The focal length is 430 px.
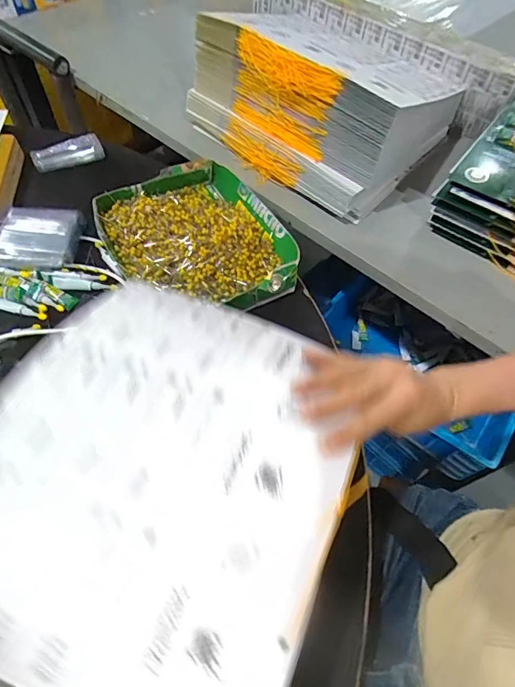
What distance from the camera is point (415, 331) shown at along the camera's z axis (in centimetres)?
89.8

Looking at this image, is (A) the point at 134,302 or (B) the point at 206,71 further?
(B) the point at 206,71

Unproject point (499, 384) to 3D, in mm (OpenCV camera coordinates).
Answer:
(211, 36, 376)

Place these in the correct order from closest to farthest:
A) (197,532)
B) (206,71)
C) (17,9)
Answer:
(197,532) < (206,71) < (17,9)

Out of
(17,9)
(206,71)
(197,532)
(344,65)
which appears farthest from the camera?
(17,9)

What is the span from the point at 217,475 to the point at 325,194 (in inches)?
18.51

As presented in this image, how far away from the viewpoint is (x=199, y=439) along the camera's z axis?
0.330m

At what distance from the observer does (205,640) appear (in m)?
0.278

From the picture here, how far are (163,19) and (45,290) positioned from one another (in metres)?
0.957

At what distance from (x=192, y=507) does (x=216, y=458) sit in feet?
0.125

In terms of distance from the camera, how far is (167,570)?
0.291 m

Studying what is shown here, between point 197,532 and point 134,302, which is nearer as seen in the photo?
point 197,532

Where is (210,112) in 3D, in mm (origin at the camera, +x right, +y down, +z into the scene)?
(-78, -385, 719)

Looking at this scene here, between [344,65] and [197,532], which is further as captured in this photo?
[344,65]

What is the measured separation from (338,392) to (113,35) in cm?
120.5

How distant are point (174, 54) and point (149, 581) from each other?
1276 mm

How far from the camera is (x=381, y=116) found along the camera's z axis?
55.0 cm

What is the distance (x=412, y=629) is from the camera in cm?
37.3

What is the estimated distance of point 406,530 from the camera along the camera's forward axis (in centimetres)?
45.1

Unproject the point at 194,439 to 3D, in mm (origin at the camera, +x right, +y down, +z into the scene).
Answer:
(-48, 73, 330)

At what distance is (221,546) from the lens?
0.299 metres

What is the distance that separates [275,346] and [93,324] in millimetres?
170

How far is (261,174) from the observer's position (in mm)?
693
